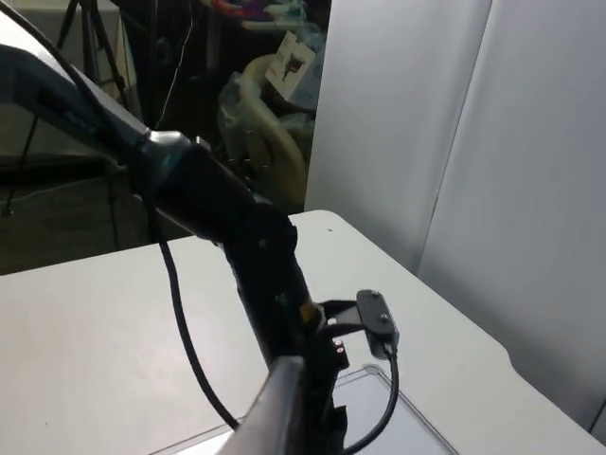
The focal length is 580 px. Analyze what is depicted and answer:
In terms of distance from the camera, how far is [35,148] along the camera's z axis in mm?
2502

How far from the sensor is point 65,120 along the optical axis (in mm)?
354

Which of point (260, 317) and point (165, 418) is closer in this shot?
point (260, 317)

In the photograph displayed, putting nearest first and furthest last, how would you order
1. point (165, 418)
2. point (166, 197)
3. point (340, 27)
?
1. point (166, 197)
2. point (165, 418)
3. point (340, 27)

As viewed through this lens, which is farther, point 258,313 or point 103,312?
point 103,312

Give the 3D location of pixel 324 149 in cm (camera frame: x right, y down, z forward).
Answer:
(5.1, -21.6, 131.3)

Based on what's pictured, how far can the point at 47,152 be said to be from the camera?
2.546 m

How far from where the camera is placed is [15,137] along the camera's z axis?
2406 mm

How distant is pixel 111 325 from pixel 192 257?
8.41 inches

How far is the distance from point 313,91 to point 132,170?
177.6 centimetres

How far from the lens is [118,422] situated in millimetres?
691

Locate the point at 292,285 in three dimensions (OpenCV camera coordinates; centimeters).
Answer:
(-0.8, 3.2, 44.7)

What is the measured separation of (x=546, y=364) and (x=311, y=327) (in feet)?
1.918

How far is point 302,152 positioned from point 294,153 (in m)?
0.042

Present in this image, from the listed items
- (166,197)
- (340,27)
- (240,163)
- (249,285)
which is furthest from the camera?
(240,163)

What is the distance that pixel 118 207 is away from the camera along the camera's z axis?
2.530m

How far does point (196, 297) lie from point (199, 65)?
1755mm

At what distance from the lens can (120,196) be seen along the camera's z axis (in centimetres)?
260.3

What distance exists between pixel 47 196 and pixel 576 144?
2291 mm

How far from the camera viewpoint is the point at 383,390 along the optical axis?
787 mm

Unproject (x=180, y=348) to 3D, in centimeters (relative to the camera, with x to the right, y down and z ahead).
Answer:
(-17.0, 14.6, 81.0)

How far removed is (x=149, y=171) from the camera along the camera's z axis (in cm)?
38.3

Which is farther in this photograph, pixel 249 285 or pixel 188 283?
pixel 188 283
